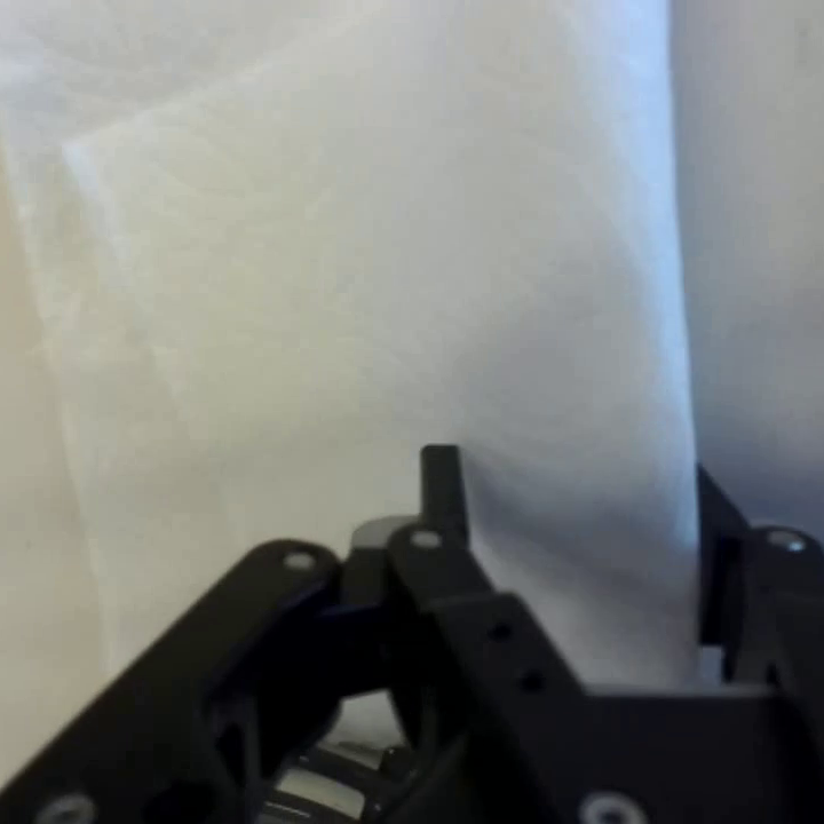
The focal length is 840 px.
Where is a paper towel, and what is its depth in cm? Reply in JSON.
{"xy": [383, 219], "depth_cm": 17.0}
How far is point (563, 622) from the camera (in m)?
0.189
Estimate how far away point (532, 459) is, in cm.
17.9
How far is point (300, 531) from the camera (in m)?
0.203
